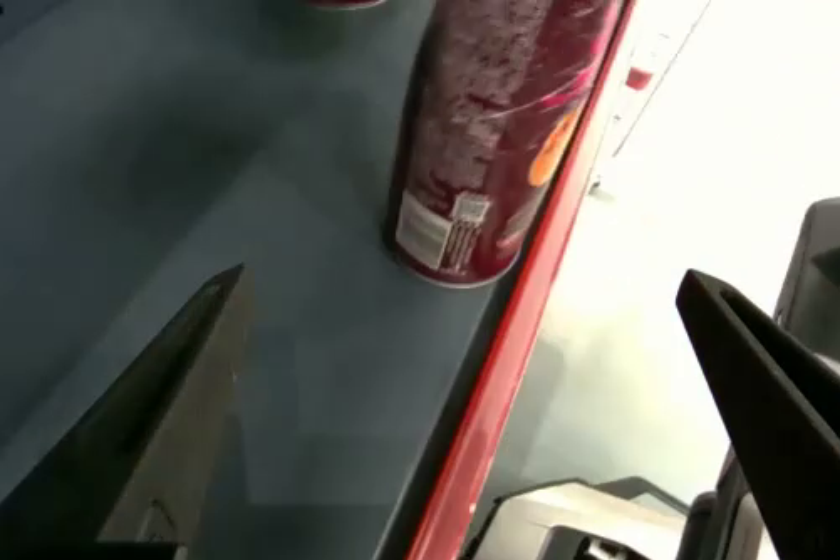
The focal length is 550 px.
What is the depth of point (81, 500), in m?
0.069
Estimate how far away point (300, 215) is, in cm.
25.7
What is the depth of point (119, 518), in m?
0.069
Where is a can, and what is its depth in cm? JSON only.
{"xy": [513, 51], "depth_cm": 15.5}
